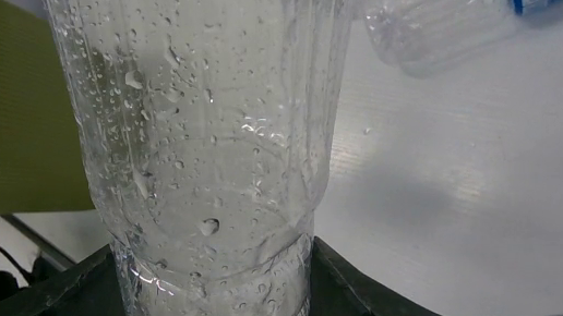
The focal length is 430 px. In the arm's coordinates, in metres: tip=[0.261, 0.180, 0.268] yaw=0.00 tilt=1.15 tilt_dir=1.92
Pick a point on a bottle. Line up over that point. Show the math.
Bottle: pixel (464, 0)
Spot straight below the gripper: (419, 250)
Gap right in the image ≈ 0.049 m
Gap up in the image ≈ 0.194 m
Image right, in the arm's axes = (cos(yaw), sin(yaw)) = (cos(0.00), sin(0.00)) = (1.000, 0.000)
Image up, in the arm's axes = (-sin(yaw), cos(yaw)) = (0.000, 1.000)
Move = gap right × image right + gap up × image up = 0.049 × (1.000, 0.000) + 0.194 × (0.000, 1.000) = (0.049, 0.194) m
Target = tip + move = (0.261, 0.180) + (0.049, 0.194) = (0.310, 0.374) m
Length of the move = √(0.049² + 0.194²) = 0.200 m
Lined up before the move (within 0.02 m)? 0.200 ≥ 0.02, so no
